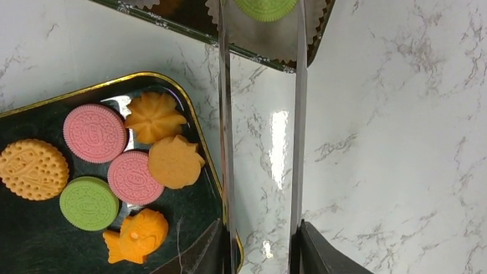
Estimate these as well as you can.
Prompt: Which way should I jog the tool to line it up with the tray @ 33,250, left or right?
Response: left

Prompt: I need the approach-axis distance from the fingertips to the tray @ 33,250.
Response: 58 millimeters

